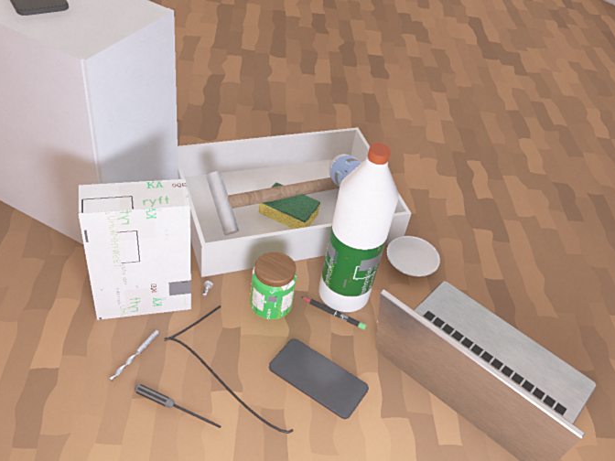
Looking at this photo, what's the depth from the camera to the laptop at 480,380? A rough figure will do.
33 inches

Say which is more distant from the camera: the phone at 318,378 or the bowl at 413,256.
The bowl

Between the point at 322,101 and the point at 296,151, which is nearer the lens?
The point at 296,151

